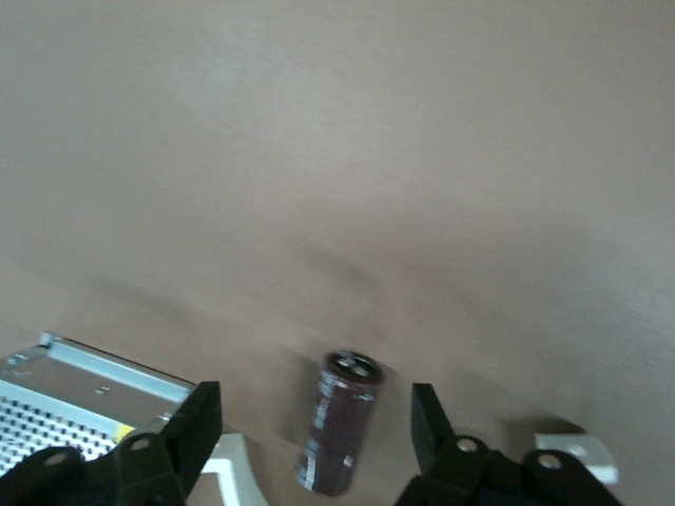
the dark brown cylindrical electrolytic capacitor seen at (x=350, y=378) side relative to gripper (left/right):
Right.
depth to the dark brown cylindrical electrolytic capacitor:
18.6 cm.
